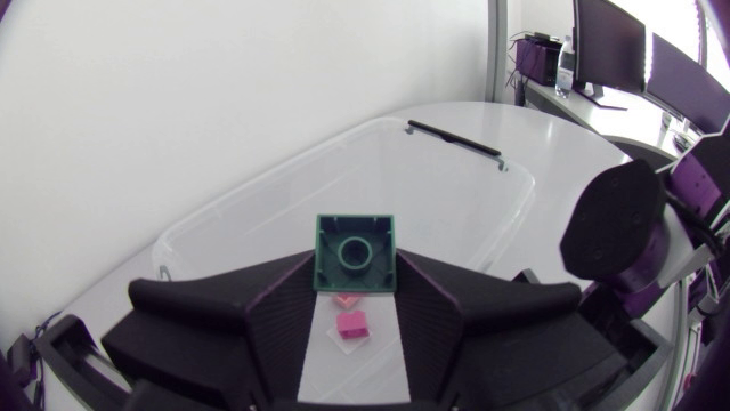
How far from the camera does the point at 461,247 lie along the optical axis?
293mm

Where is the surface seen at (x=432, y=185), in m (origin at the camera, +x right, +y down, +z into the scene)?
(0.085, -0.001, 0.273)

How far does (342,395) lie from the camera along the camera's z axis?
0.20m

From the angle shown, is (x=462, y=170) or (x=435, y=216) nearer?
(x=462, y=170)

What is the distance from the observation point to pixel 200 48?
363 millimetres

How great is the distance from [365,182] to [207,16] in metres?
0.42

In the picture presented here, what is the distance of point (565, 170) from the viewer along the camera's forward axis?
44.0cm

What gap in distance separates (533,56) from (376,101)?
34.93 inches

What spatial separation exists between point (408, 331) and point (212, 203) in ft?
0.64

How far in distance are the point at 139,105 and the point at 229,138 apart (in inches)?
8.10

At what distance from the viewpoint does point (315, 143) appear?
640 millimetres

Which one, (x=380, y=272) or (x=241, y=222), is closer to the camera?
(x=380, y=272)

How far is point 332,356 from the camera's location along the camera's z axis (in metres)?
0.24

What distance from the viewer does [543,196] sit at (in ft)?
1.28

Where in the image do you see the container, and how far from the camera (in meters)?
(485, 194), 0.227 meters

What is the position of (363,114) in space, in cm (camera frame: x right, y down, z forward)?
(2.5, -20.2, 71.3)

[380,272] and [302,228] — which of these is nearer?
[380,272]

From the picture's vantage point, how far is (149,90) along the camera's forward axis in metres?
0.33
